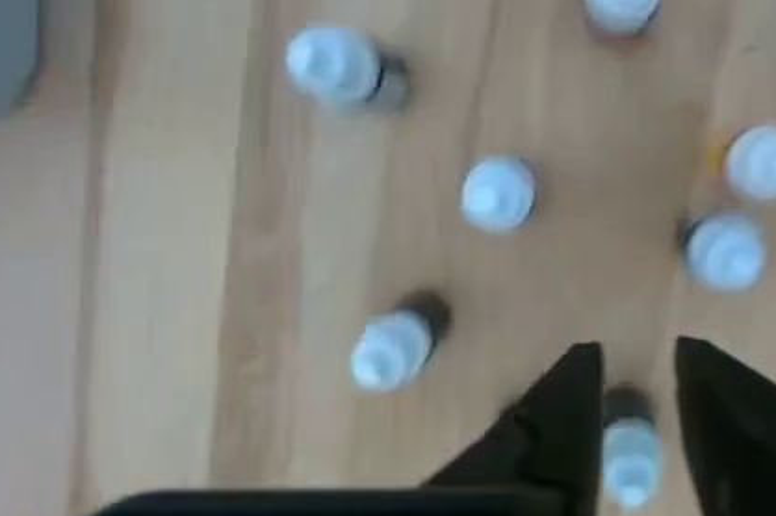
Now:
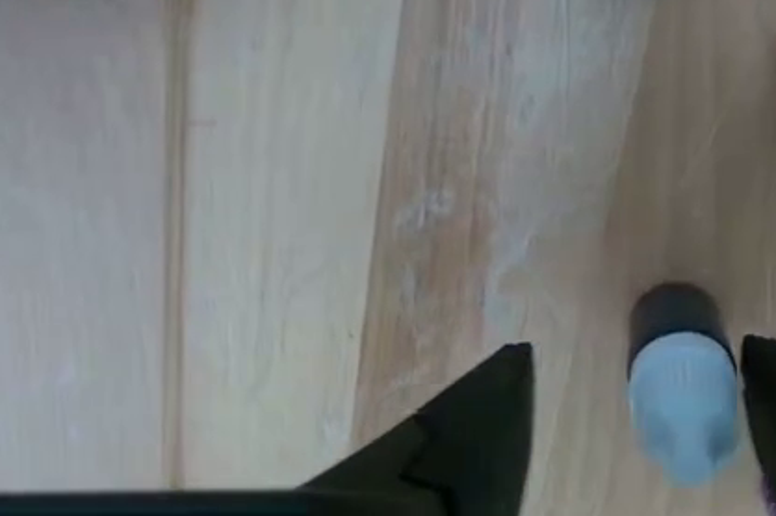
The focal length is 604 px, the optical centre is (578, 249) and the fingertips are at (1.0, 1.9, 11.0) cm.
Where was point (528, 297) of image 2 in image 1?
[328, 303]
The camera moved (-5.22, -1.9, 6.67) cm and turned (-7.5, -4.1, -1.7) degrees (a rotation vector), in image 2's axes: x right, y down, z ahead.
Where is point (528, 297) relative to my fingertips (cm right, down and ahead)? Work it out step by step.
In image 1: (328, 303)
Lens distortion: small
Without the rotation = (328, 303) rotated by (7.5, 4.1, 1.7) degrees = (378, 217)
Disparity in x = 378 - 528 = -150 px
Pixels from centre = 378 - 578 = -200 px
Depth = (focal length * move right - pixels from centre * move ahead) / disparity = (604 * (-5.22) - (-200) * 6.67) / (-150) = (-3152.88 - (-1334)) / (-150) = -1818.88 / (-150) = 12.1 cm
Right of the camera = (x - centre x) * depth / focal length = (528 - 578) * 12.1 / 604 = -1.0 cm
Down from the camera = (y - centre y) * depth / focal length = (297 - 249) * 12.1 / 604 = 1.0 cm
Offset = (right, down, depth) - fingertips = (-1.0, 1.0, 12.1) - (1.0, 1.9, 11.0) = (-2.0, -0.9, 1.1) cm
Would closing now pinch that exact spot? maybe
